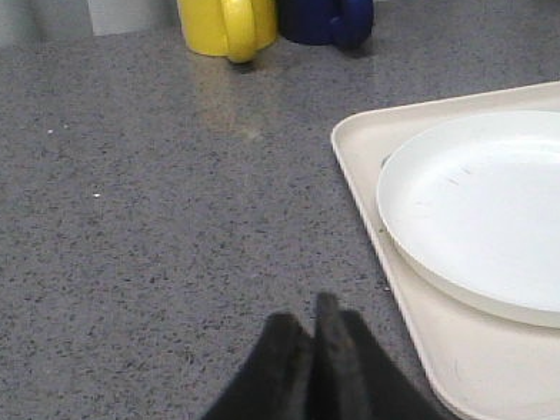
What distance is pixel (5, 236) from the camera at?
429 mm.
which of pixel (400, 80) and pixel (545, 370) does the camera see from farther away
Pixel (400, 80).
What's the range from the camera to pixel (156, 110)?
543 mm.
Does pixel (457, 132) lie farther from the camera than pixel (42, 325)?
Yep.
Depth reading at pixel (409, 69)?
563 mm.
Estimate the distance that separates pixel (409, 69) and pixel (156, 110).
204 mm.
